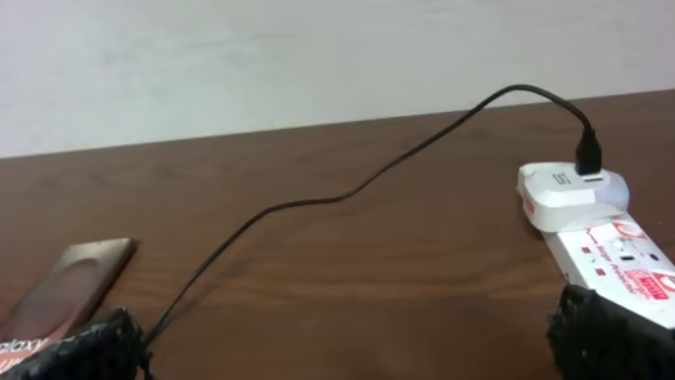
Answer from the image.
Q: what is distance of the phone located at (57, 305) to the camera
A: approx. 36.1 cm
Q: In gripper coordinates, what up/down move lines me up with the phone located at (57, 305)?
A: 17.9 cm down
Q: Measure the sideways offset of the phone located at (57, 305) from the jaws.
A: 24.1 cm left
